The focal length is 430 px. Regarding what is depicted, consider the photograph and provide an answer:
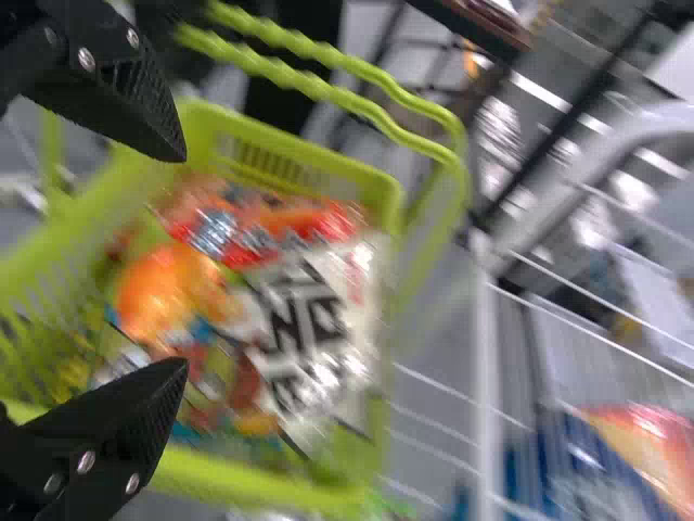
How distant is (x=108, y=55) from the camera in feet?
0.375

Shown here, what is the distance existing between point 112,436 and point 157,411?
0.020 meters

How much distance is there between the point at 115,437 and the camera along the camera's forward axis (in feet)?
0.380

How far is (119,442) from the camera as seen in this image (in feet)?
0.389

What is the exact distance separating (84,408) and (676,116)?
33.9 cm

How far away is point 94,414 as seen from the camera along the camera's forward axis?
118mm

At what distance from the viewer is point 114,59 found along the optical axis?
0.381 feet

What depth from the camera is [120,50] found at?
119mm

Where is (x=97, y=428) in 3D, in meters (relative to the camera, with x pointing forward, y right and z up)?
(0.112, -0.067, -0.045)

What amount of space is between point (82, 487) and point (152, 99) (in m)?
0.112

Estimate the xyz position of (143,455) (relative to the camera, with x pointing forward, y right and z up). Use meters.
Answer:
(0.131, -0.064, -0.061)

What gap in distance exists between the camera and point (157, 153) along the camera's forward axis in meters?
0.158

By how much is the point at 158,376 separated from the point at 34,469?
5.7cm

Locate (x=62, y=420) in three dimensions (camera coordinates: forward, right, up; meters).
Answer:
(0.113, -0.077, -0.044)

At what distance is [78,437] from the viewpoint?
10.7cm

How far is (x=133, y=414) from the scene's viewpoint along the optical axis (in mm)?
123
